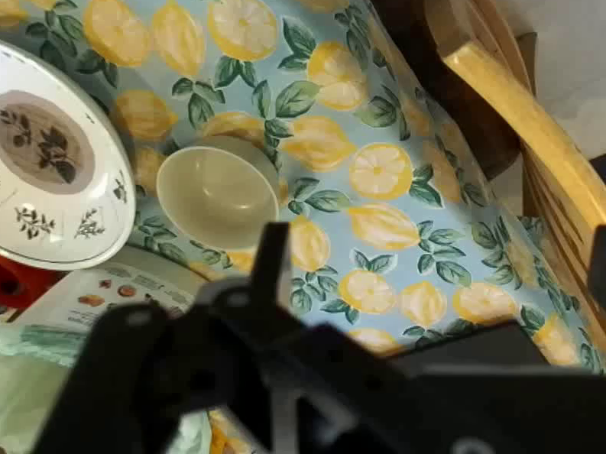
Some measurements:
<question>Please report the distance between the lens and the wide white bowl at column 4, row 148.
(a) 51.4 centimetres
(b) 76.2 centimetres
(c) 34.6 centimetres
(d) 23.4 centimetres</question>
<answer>(b)</answer>
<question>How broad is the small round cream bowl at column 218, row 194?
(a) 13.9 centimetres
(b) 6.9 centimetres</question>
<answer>(a)</answer>
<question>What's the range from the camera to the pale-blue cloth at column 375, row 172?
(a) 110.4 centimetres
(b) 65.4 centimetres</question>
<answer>(b)</answer>
